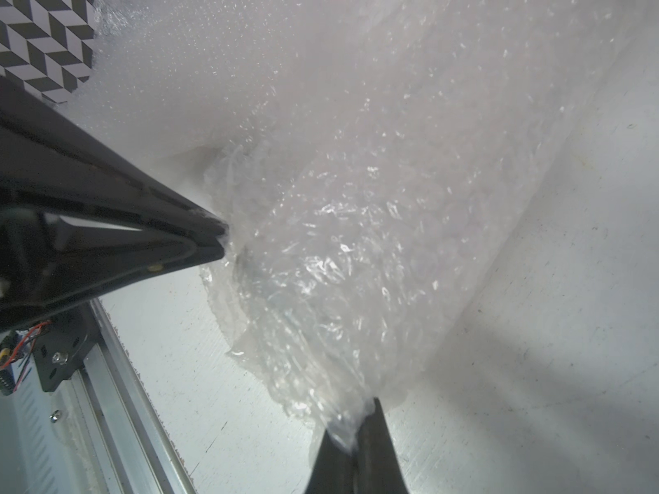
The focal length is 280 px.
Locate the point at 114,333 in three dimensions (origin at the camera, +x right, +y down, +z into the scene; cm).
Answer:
(-19.7, 7.5, 25.1)

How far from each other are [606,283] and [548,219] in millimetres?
38

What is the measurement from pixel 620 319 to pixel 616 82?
12.5 cm

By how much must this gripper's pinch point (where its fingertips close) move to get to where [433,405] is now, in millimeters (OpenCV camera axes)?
(50, 25, 52)

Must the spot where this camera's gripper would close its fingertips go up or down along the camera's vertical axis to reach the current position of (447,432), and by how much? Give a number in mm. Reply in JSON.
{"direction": "down", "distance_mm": 35}

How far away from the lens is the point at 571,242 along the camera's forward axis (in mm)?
144

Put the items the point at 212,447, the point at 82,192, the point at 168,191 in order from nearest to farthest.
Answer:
1. the point at 82,192
2. the point at 168,191
3. the point at 212,447

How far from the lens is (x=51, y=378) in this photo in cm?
25.2

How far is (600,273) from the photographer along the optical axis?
0.445 feet

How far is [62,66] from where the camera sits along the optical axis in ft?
1.54

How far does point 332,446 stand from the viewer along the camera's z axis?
68mm

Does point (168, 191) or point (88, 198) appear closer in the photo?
point (88, 198)

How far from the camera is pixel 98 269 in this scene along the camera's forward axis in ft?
0.34

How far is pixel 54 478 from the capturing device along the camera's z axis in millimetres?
219

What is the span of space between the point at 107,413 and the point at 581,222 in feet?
1.16

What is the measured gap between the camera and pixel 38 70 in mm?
452

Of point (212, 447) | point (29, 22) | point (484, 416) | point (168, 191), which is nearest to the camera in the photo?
point (168, 191)

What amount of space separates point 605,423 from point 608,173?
0.12 metres

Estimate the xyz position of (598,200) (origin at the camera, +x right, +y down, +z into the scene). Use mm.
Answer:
(141, -23, 146)

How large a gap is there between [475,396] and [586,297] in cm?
7.0

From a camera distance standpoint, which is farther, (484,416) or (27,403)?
(27,403)

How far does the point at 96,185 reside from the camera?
8.3 cm

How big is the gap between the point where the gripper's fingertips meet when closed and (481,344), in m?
0.09

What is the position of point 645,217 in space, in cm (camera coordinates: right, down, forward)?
(15.5, -1.4, 13.6)

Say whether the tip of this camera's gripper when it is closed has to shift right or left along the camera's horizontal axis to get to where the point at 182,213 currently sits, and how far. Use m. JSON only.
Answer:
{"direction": "left", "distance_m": 0.063}

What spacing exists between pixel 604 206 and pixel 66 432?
413mm
